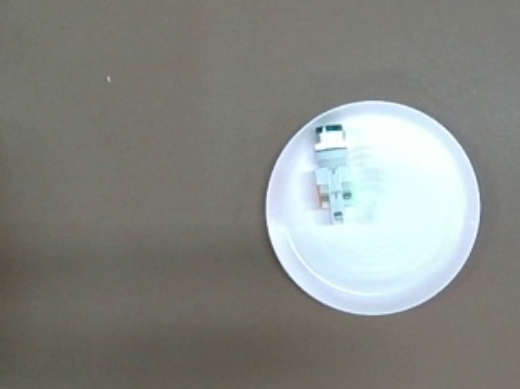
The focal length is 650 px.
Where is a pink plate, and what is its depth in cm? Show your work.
Position in the image: (373, 210)
Endpoints: (265, 207), (480, 207)
Apparent size = 480 - 265 = 215 px
Real size: about 18.7 cm
Distance from the camera = focal length * real size / apparent size = 650 * 18.7 / 215 = 56.5 cm
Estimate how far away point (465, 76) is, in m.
0.57
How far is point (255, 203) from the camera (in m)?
0.58
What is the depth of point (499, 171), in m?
0.58
